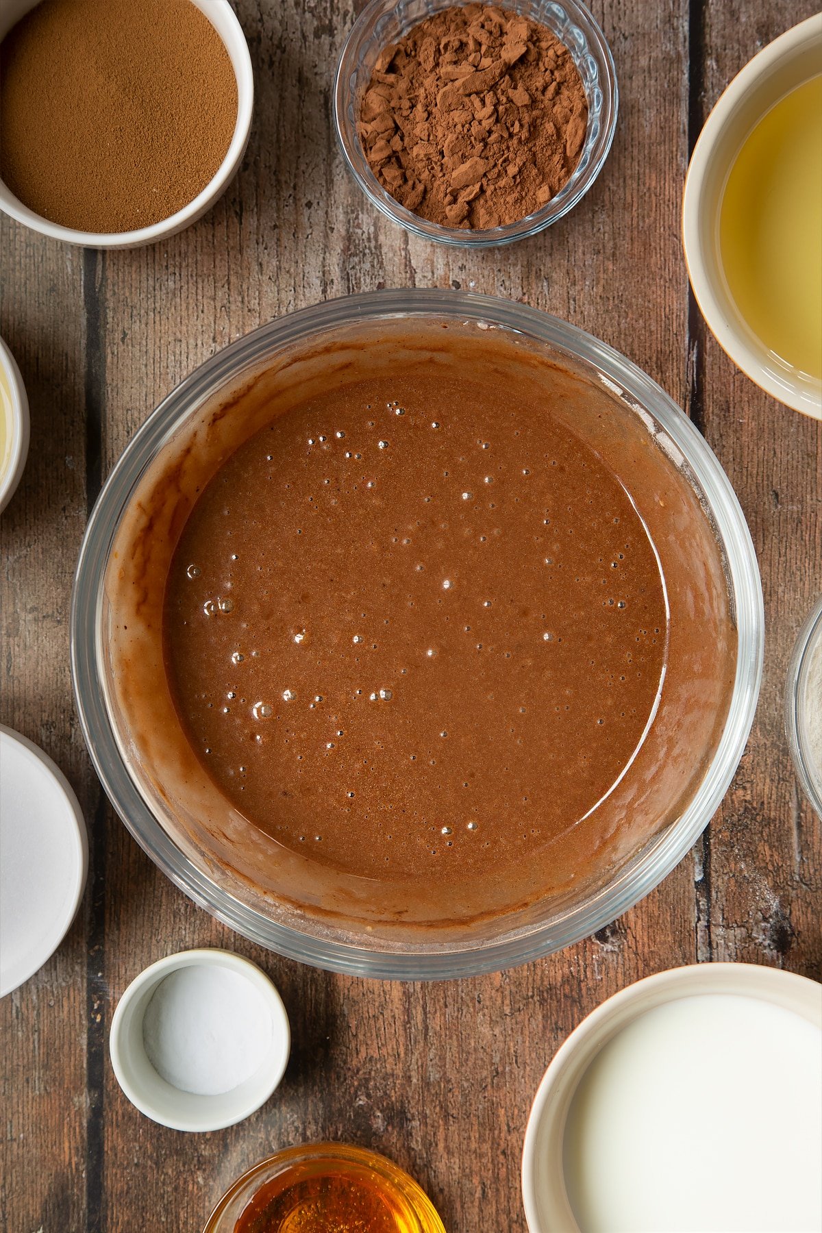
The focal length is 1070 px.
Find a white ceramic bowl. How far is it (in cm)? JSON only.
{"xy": [166, 1092], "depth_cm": 36.1}
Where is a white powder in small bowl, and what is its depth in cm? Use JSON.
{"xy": [206, 1029], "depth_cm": 36.6}
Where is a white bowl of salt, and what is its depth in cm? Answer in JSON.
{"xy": [200, 1040], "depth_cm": 36.6}
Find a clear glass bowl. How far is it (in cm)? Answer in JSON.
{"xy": [501, 931], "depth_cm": 36.8}
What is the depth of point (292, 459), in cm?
36.6
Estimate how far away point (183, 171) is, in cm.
34.8
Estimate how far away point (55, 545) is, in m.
0.370
